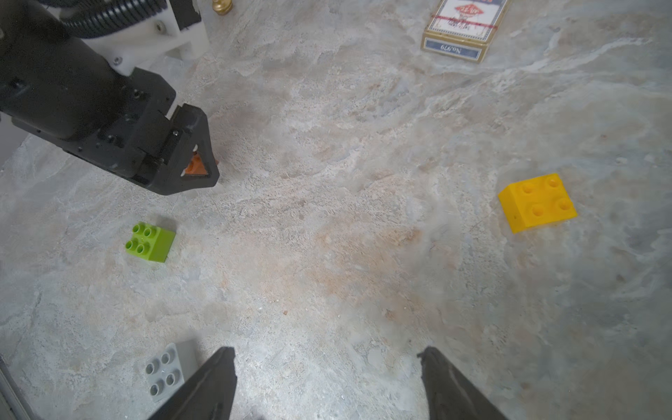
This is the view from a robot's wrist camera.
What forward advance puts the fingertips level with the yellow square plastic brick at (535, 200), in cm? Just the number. 9.6
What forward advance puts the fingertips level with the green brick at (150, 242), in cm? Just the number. 14.2
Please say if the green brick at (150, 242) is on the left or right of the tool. left
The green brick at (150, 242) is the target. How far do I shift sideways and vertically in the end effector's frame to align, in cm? left 17.9, down 3.6
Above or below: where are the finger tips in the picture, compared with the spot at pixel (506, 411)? Above.
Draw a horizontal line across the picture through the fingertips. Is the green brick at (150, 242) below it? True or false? False.
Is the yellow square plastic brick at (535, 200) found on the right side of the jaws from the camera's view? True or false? True.
